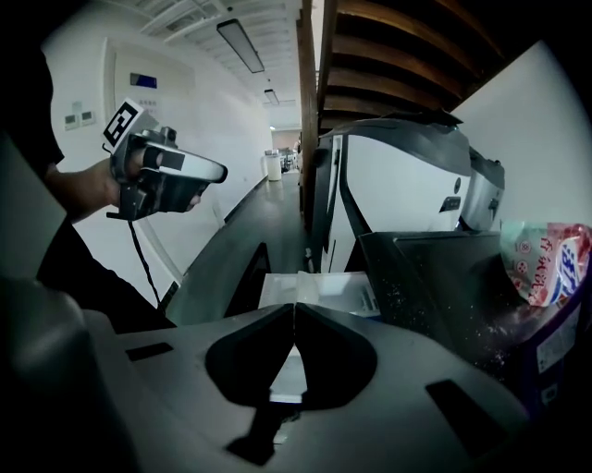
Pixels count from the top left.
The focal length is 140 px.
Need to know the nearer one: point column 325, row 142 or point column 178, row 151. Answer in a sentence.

Point column 178, row 151 is nearer the lens.

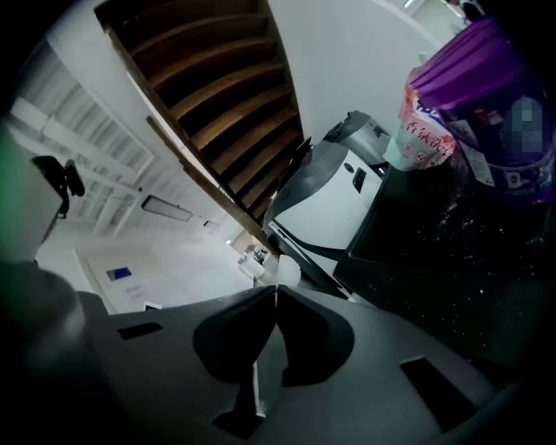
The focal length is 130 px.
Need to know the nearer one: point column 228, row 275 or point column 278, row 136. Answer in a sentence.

Point column 278, row 136 is nearer the lens.

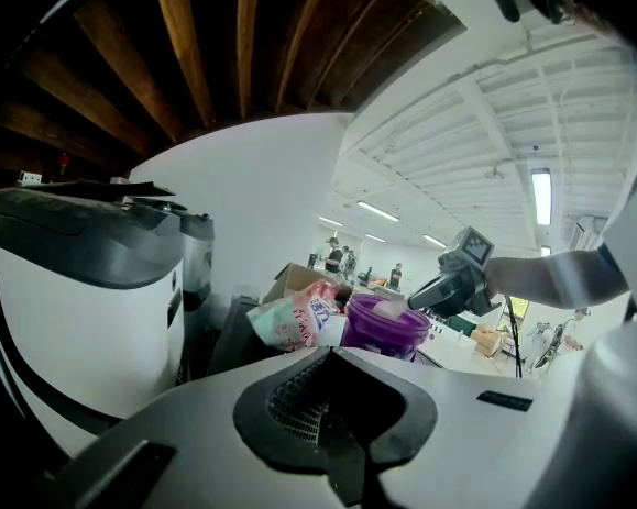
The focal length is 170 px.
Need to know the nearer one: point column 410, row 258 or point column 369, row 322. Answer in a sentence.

Point column 369, row 322 is nearer the lens.

